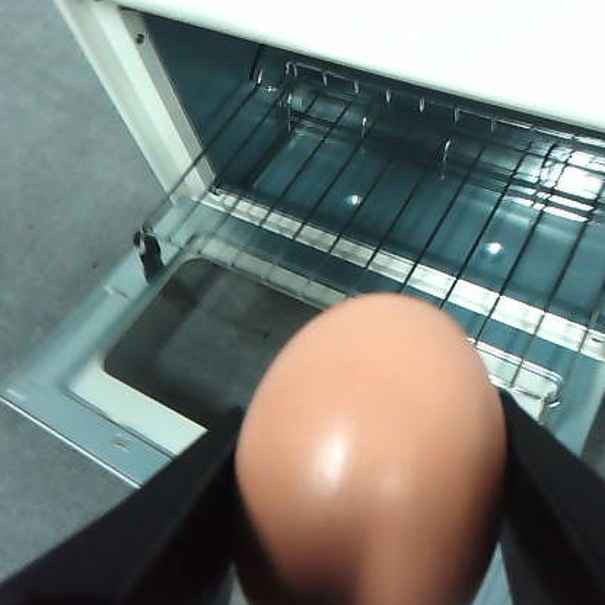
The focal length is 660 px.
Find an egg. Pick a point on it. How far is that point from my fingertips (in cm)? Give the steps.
Where the fingertips would meet: pixel (371, 421), depth ~ 12.3 cm
Egg: pixel (372, 454), depth ~ 8.8 cm
Forward = object depth - fingertip depth = 8.8 - 12.3 = -3.5 cm
Right of the fingertips ~ 0.0 cm
Down from the fingertips ~ -0.4 cm
Distance = sqrt(forward**2 + right**2 + down**2) = sqrt((-3.5)**2 + 0.0**2 + (-0.4)**2) = 3.5 cm
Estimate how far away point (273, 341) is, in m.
0.41
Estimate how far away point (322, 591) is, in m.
0.09
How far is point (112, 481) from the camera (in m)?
0.37
